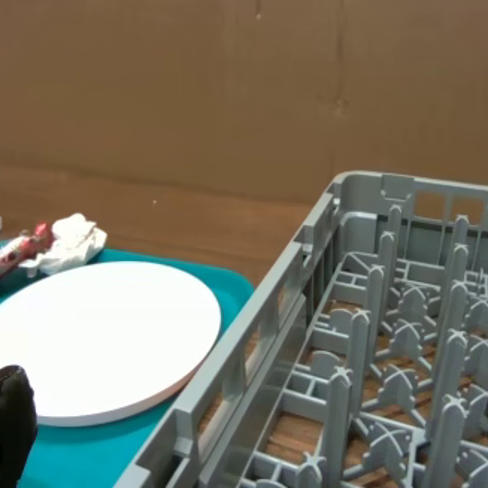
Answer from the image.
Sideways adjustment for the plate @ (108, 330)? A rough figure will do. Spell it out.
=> left thirteen centimetres
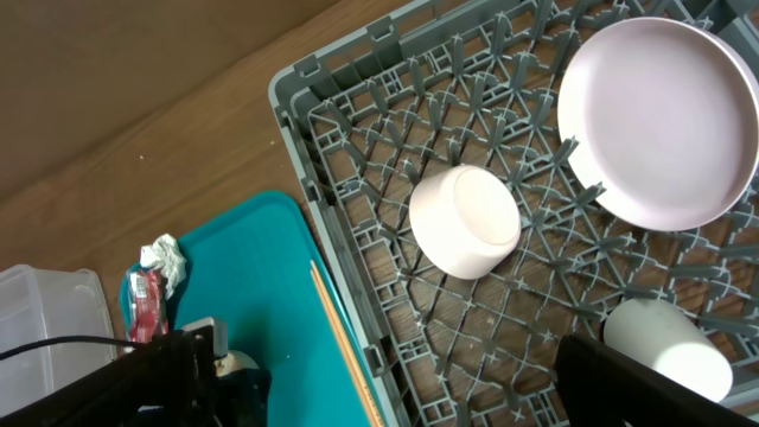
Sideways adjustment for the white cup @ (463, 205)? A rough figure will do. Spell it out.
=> right eight centimetres
